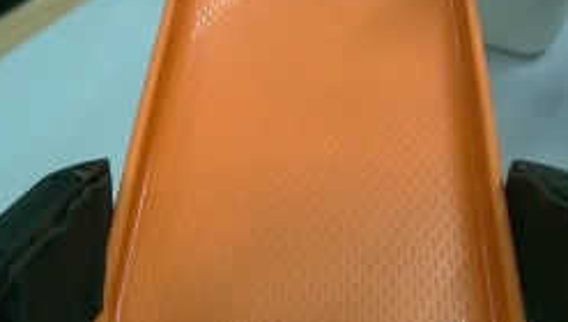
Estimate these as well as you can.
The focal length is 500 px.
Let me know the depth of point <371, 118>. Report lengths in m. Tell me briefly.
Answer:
0.112m.
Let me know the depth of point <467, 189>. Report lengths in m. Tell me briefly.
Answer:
0.101m.
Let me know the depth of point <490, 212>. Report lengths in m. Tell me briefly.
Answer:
0.093m.
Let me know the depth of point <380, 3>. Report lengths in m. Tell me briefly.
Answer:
0.135m.
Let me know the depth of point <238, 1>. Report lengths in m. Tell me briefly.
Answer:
0.137m.
